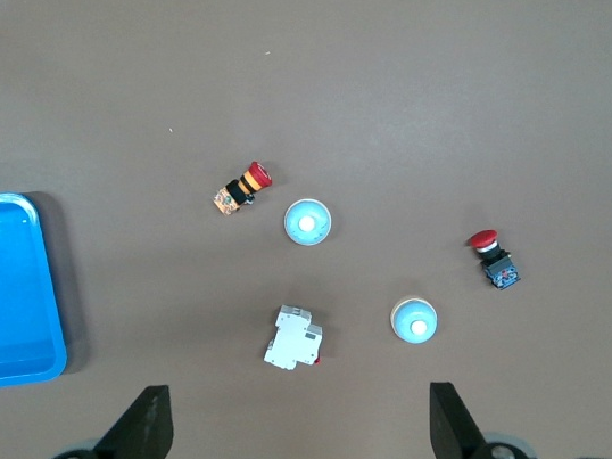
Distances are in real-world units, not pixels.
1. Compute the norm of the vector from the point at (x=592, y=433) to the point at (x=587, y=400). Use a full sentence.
Taking depth into account, the point at (x=592, y=433) and the point at (x=587, y=400) are 0.054 metres apart.
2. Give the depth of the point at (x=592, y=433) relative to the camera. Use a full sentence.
The distance from the camera to the point at (x=592, y=433) is 0.630 metres.
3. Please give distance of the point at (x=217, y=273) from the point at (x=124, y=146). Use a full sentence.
The vector from the point at (x=217, y=273) to the point at (x=124, y=146) has a length of 0.216 metres.
